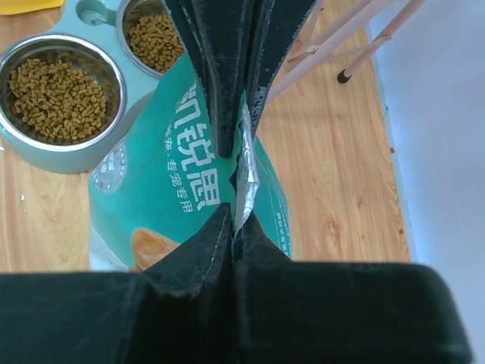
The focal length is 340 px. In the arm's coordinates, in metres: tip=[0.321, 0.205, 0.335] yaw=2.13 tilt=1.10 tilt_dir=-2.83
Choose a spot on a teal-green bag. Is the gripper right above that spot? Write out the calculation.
Teal-green bag: at (159, 185)
Spot straight below the gripper: (137, 224)
Error right in the image ≈ -0.026 m, after correcting for the viewing angle (in raw pixels, the point is right of the landing spot)
Error up in the image ≈ 0.015 m
Image right, in the arm's axes = (cos(yaw), sin(yaw)) = (cos(2.13), sin(2.13)) = (-0.531, 0.848)
Image up, in the arm's axes = (-sin(yaw), cos(yaw)) = (-0.848, -0.531)
Move = error right · image right + error up · image up = -0.026 · (-0.531, 0.848) + 0.015 · (-0.848, -0.531) = (0.001, -0.030) m
Target = tip + move = (0.321, 0.205) + (0.001, -0.030) = (0.322, 0.175) m
Distance to move = √(0.001² + (-0.030)²) = 0.030 m
Lined up (within 0.02 m)? 0.030 ≥ 0.02, so no
